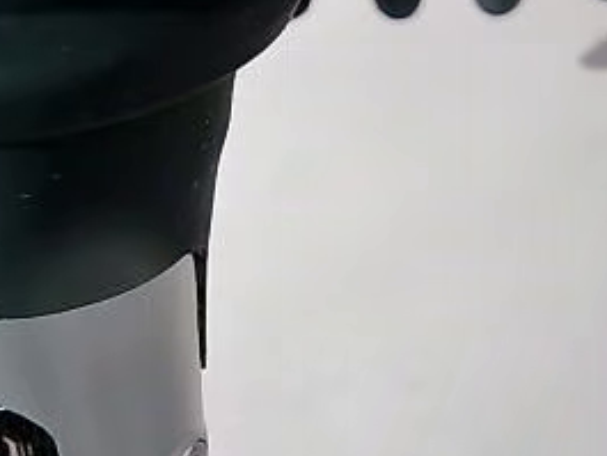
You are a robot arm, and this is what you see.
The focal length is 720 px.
pixel <571, 276> z-depth: 22.4 centimeters
pixel <216, 99> range from camera: 6.3 centimeters
pixel <154, 292> depth estimate: 6.5 centimeters
more distant of pixel <507, 356> / pixel <136, 447>: pixel <507, 356>
pixel <216, 99> ↔ pixel <507, 356> distance: 18.7 centimeters
closer to viewer pixel <399, 441> vs pixel <147, 308>: pixel <147, 308>
dist pixel <147, 308> to pixel <571, 276>: 18.8 centimeters
est. distance pixel <136, 447> to pixel <399, 441>: 17.4 centimeters
